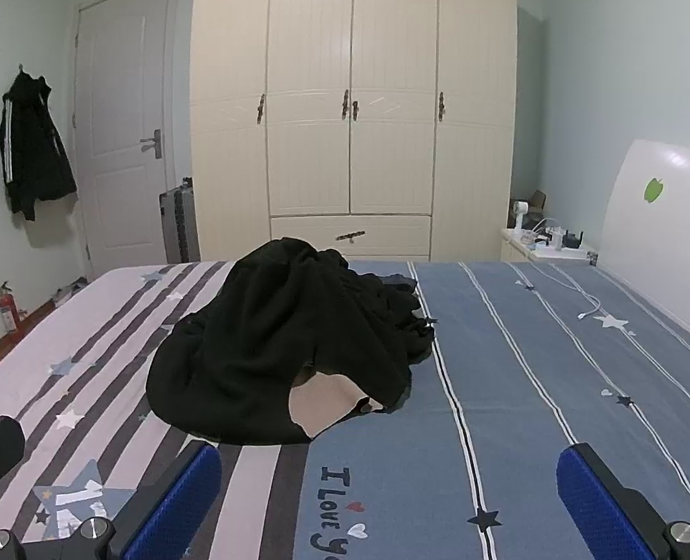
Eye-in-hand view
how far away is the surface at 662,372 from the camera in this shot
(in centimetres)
70.0 centimetres
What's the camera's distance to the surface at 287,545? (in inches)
16.9 inches
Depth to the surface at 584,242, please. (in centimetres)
179.2 centimetres
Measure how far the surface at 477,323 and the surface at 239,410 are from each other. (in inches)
25.5 inches
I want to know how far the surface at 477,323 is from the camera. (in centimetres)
100.2 centimetres
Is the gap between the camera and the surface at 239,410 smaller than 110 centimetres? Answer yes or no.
yes
